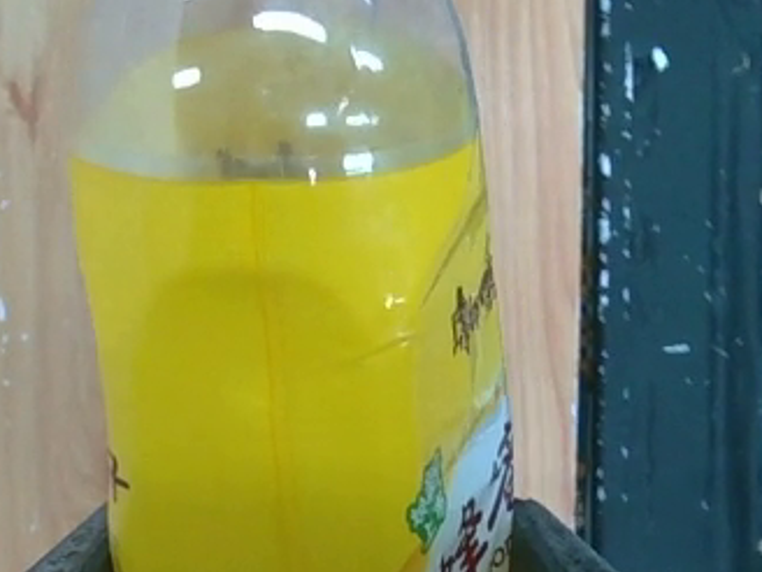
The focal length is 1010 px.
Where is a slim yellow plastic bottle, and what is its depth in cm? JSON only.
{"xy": [279, 198], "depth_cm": 9.1}
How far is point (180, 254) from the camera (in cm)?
9.4
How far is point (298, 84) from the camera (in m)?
0.091
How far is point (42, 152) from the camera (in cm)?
36.5
